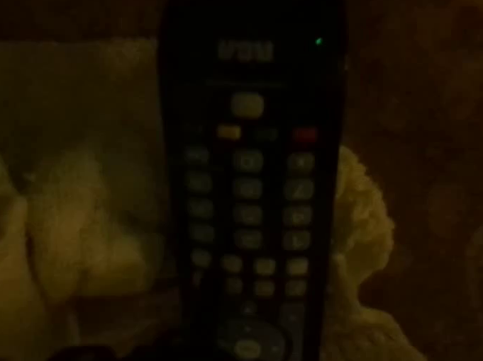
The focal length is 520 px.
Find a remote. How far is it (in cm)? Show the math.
Position in the image: (249, 202)
Opposite edges: (168, 170), (336, 176)
Size in the image = √((336 − 168)² + (176 − 170)²) = 168 px
True size ≈ 4.6 cm
Depth = focal length × true size / size in the image = 520 × 4.6 / 168 = 14.2 cm
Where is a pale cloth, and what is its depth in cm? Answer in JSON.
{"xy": [383, 343], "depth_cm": 20.5}
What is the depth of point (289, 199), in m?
0.14
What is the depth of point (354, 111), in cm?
17.4
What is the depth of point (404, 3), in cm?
15.8
